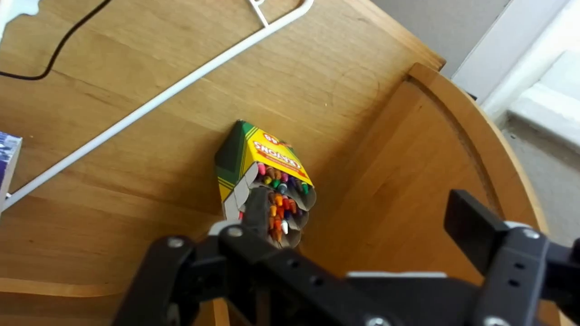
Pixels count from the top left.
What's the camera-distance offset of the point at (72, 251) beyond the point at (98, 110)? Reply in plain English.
I'd say 78mm.
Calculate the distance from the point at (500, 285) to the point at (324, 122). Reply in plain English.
Roughly 331mm in a straight line.
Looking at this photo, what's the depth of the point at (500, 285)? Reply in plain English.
It's 82mm away.
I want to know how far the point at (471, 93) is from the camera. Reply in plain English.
About 411mm from the camera.
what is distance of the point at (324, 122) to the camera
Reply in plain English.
Estimated at 404mm.
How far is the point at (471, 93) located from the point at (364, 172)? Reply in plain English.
roughly 165mm
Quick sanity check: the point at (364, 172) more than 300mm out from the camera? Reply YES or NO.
YES
